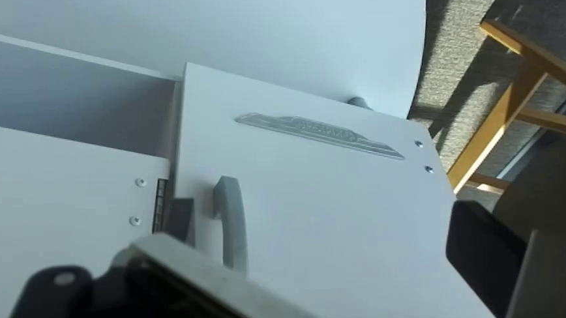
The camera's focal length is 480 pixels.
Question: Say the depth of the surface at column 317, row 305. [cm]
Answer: 30.6

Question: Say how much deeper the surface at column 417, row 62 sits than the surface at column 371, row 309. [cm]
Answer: 19.2

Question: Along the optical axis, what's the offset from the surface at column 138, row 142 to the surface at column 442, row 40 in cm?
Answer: 90.5

